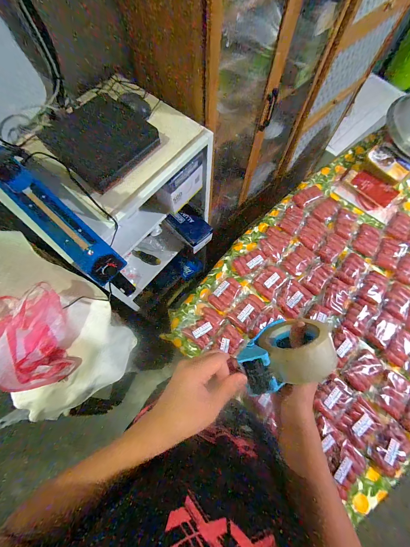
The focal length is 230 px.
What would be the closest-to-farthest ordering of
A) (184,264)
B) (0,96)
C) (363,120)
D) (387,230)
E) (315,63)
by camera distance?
(0,96)
(315,63)
(387,230)
(184,264)
(363,120)

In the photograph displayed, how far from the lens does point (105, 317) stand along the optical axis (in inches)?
32.50

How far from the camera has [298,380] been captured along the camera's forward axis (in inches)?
12.93

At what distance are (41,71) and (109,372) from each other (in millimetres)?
883

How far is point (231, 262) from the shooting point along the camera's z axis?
0.899 meters

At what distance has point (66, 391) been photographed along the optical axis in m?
0.751

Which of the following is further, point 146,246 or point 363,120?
point 363,120

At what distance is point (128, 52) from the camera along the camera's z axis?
58.3 centimetres

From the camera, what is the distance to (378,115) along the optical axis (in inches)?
62.94

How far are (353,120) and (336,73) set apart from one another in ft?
3.337

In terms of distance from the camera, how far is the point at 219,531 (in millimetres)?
190

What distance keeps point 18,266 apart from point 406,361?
1.288 meters

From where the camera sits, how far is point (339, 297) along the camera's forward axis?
2.775ft

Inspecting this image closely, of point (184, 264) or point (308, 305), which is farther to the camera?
point (184, 264)

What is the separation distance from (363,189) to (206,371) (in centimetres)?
107.6

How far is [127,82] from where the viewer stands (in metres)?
0.621

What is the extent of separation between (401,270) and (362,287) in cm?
17.5

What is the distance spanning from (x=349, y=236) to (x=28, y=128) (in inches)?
43.87

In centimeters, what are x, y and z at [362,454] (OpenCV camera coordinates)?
(47.2, 54.2, 68.6)

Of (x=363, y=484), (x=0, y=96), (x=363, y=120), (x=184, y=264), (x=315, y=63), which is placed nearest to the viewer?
(x=0, y=96)

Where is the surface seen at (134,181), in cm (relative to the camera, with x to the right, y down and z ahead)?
(-16.8, -21.8, 54.1)

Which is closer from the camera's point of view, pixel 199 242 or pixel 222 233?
pixel 199 242

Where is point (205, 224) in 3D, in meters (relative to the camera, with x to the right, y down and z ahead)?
(0.003, -0.210, 0.983)
